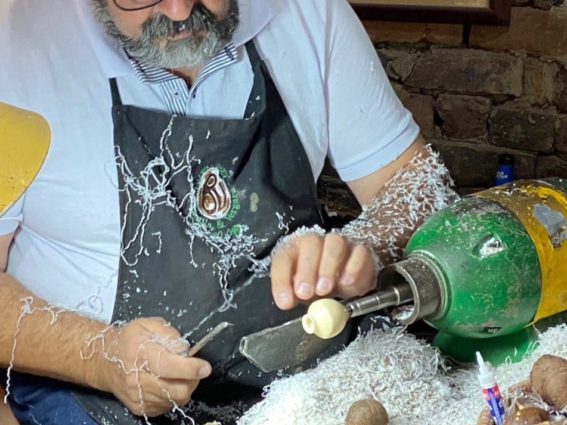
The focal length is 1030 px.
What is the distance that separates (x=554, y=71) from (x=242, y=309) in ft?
2.57

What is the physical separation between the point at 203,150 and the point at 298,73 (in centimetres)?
20

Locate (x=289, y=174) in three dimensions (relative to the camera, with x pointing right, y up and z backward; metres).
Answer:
(0.01, 0.05, -1.43)

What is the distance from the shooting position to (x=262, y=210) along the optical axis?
4.49 ft

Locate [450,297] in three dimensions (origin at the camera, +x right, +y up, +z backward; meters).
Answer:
(0.19, -0.10, -1.18)

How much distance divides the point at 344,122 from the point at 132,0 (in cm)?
40

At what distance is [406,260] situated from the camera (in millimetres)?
1199

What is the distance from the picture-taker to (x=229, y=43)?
138 cm

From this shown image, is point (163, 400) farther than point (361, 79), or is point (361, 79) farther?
point (361, 79)

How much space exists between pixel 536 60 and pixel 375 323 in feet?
2.30

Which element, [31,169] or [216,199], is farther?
[216,199]

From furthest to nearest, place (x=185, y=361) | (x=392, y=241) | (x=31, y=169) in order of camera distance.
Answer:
(x=392, y=241) > (x=185, y=361) > (x=31, y=169)

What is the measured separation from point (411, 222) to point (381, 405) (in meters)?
0.40

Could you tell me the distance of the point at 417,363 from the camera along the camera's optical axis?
119 cm

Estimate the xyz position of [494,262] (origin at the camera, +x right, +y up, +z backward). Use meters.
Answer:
(0.24, -0.06, -1.18)

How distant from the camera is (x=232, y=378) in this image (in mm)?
1353

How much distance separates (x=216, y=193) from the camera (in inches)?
53.2

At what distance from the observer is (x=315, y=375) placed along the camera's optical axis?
1139mm

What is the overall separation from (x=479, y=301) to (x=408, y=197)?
0.32m

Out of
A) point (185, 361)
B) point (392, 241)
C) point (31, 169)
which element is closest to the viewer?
point (31, 169)

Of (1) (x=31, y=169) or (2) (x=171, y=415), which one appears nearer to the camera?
(1) (x=31, y=169)

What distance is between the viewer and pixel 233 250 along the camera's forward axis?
4.42 feet

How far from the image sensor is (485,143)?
1.91 m
